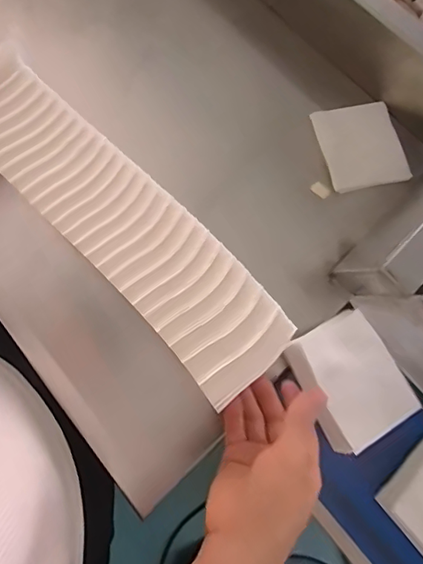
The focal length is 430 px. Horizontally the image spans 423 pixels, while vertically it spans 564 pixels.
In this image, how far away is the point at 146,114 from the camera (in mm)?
517

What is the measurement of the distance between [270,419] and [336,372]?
0.252 ft

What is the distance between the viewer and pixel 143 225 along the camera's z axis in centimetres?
39.5

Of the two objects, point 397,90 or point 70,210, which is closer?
point 70,210

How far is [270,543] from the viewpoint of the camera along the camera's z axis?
0.374 meters

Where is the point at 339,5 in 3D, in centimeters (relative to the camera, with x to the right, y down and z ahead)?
(15.9, -33.5, 48.5)

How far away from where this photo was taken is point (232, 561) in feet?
1.220

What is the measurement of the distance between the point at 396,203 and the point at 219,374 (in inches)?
11.61

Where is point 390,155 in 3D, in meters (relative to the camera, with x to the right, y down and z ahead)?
(0.199, -0.152, 0.516)

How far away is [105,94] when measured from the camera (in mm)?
482

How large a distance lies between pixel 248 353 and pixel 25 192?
0.789 ft

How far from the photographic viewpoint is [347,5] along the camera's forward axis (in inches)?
18.85

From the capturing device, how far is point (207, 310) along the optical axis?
0.402 m

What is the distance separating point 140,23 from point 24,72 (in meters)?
0.216

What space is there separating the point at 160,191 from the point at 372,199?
0.878ft

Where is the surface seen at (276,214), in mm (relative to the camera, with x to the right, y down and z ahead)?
(71, -86, 519)

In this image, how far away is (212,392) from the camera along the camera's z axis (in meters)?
0.404

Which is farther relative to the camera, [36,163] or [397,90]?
[397,90]

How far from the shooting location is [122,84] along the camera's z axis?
50.1 cm

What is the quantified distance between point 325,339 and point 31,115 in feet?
1.197

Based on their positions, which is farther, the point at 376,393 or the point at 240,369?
the point at 376,393
